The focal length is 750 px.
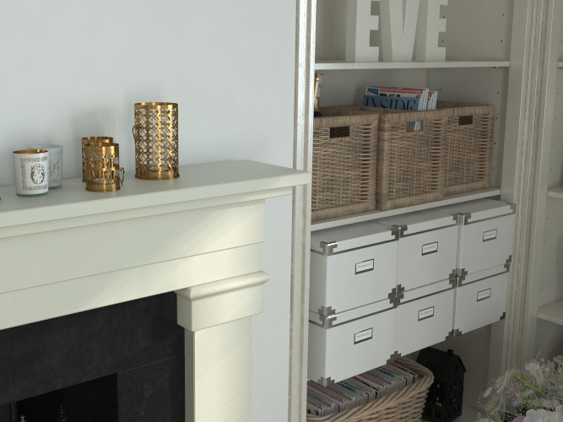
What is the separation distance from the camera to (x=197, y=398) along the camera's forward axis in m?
1.51

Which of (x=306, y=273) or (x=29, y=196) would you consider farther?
(x=306, y=273)

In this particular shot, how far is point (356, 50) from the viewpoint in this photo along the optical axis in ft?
6.69

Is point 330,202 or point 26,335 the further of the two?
point 330,202

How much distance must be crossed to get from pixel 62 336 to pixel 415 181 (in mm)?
1199

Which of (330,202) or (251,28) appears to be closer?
(251,28)

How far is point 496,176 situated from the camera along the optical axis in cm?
248

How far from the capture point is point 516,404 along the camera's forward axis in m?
2.05

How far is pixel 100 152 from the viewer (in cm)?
125

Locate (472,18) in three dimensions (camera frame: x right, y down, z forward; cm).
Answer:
(62, -63, 246)

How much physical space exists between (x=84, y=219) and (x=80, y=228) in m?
0.04

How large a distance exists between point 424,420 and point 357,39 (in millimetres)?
1317

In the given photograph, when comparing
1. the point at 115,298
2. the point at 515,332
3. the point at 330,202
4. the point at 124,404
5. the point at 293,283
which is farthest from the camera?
the point at 515,332

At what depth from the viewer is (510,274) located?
247 centimetres

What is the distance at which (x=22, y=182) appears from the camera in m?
1.20

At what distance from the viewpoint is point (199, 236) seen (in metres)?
1.42

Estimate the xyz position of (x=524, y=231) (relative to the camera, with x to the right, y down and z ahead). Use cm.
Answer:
(78, 7, 246)

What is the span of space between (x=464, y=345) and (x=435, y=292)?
57 centimetres

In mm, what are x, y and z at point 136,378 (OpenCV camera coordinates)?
(-281, 324, 1449)

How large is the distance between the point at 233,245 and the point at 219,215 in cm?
7

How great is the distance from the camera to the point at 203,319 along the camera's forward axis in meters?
1.47

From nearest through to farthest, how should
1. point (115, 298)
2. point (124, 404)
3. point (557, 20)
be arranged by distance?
point (115, 298) → point (124, 404) → point (557, 20)

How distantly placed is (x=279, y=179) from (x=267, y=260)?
1.23ft
